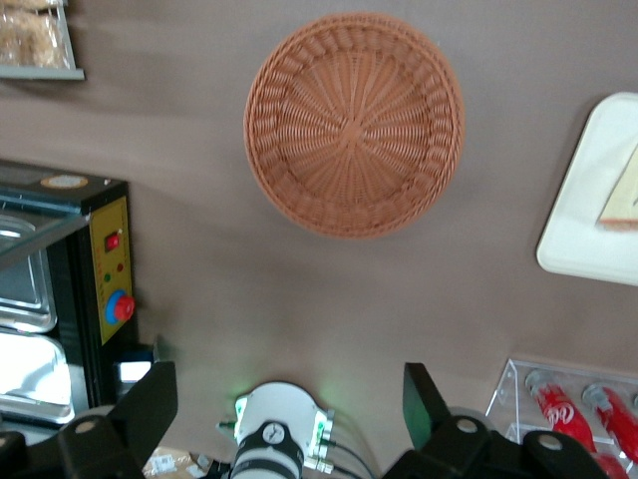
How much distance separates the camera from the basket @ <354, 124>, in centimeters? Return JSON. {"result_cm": 55.5}
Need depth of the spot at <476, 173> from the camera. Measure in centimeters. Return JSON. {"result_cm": 57.5}
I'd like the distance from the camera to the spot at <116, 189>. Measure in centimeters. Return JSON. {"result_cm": 60.2}
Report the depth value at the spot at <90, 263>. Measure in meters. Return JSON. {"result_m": 0.570}
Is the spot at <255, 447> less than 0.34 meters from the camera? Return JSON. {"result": false}
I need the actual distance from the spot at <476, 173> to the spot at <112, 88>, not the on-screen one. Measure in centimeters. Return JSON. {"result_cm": 56.2}
